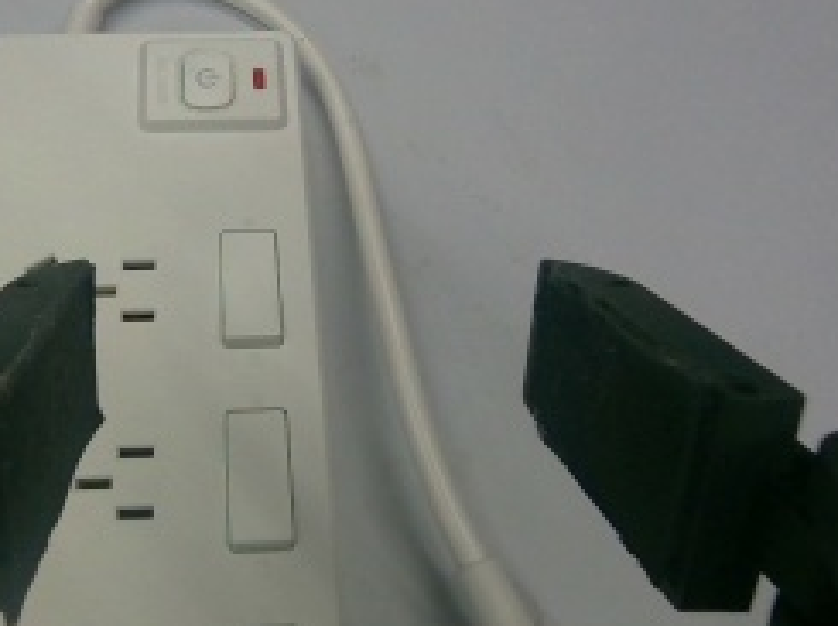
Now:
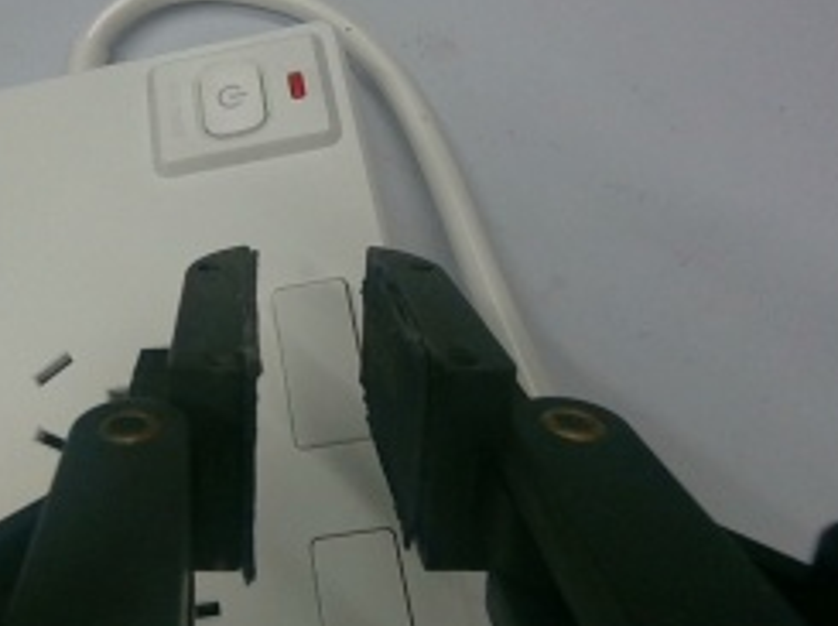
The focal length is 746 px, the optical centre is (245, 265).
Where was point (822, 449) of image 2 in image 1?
hidden
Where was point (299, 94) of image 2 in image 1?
[260, 85]
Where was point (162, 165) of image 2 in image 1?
[144, 122]
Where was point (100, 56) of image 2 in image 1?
[96, 20]
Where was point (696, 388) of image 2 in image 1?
[507, 350]
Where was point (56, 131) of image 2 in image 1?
[59, 79]
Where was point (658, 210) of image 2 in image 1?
[505, 221]
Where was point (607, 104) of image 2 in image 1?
[484, 136]
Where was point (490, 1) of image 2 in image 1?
[413, 39]
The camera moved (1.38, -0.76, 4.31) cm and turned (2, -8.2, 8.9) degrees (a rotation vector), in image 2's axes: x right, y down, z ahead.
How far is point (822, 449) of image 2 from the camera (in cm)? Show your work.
Same point in image 1: hidden, so can't triangulate
Depth ~ 13.3 cm
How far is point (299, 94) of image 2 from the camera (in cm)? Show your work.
Same point in image 1: (260, 85)
Lens distortion: small
Without the rotation = (260, 85) rotated by (-2, 8.2, -8.9) degrees = (341, 102)
Shift in x = 341 - 299 = 42 px
Pixels from centre = 341 - 245 = 96 px
Depth = (focal length * move right - pixels from centre * move ahead) / shift = (746 * 1.38 - 96 * 4.31) / 42 = (1029.48 - 413.76) / 42 = 615.72 / 42 = 14.7 cm
